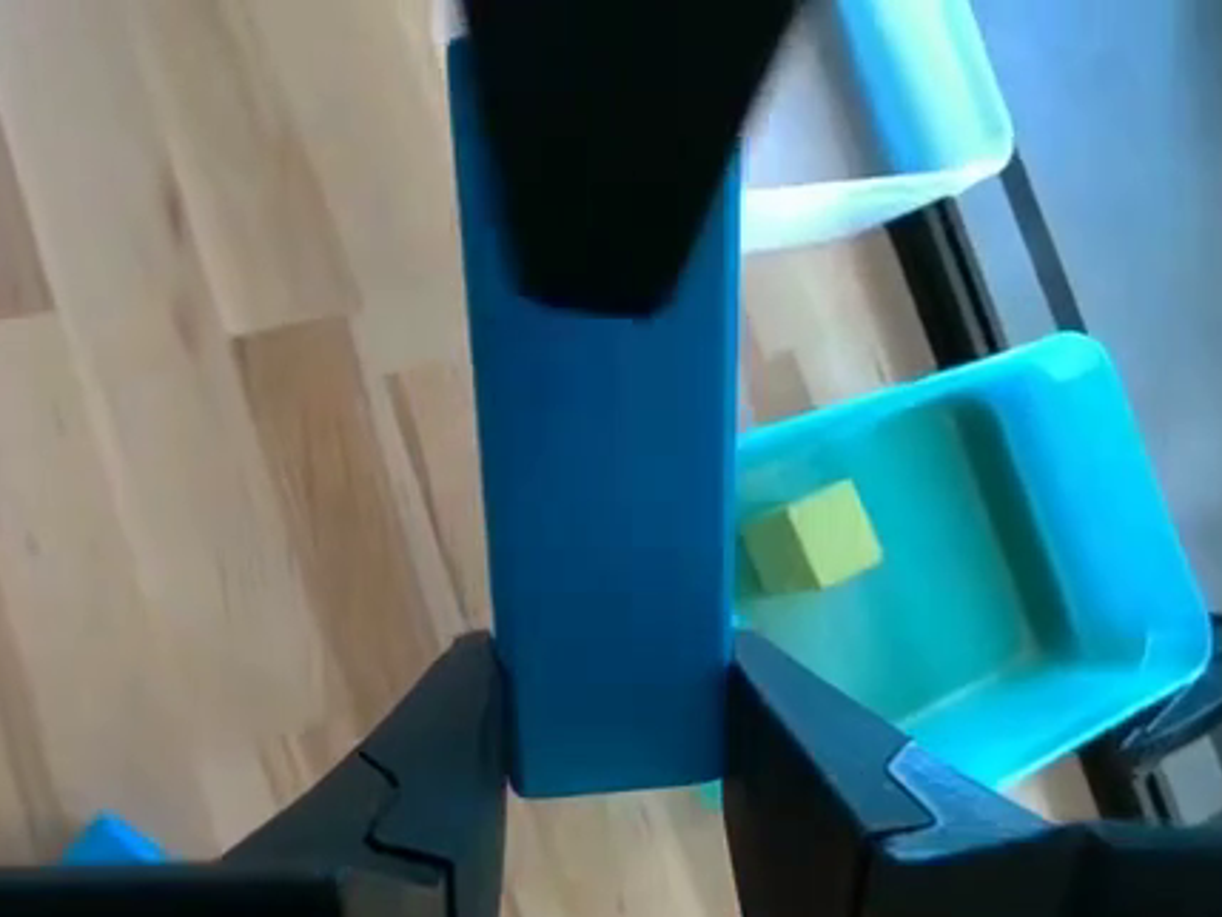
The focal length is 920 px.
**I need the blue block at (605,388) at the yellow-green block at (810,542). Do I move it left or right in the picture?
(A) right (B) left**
A

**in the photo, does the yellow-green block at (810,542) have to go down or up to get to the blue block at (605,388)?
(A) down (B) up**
B

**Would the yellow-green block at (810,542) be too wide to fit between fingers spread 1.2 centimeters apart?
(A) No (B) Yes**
B

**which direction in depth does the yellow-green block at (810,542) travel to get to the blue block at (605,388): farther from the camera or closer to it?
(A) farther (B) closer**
B

